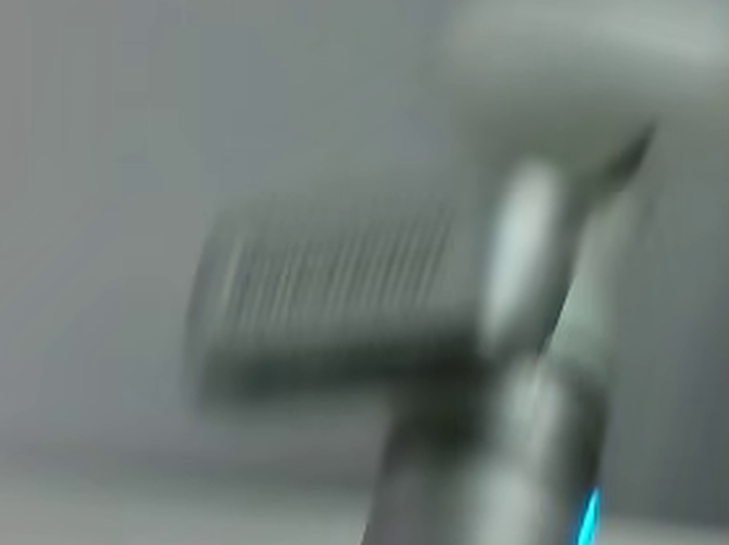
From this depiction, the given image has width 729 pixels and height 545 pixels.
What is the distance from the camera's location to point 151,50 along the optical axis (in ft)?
2.714

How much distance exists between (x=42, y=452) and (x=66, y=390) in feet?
0.152

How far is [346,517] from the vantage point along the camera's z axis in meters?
0.893

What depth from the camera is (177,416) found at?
914 mm

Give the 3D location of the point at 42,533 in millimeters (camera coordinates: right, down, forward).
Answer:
(-178, 144, 861)

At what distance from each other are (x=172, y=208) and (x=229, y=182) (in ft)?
0.118

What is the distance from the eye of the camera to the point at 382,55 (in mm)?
821

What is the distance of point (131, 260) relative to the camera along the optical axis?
2.873ft

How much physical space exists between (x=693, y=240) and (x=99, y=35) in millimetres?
329

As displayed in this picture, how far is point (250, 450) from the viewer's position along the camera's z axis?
920mm

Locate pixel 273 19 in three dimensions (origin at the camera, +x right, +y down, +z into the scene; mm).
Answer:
(-47, -130, 816)

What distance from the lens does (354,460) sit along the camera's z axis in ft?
3.010

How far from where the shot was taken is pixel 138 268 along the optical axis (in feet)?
2.880

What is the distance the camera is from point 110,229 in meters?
0.869

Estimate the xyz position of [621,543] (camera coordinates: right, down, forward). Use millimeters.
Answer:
(141, 149, 876)

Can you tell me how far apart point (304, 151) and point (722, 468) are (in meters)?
0.295
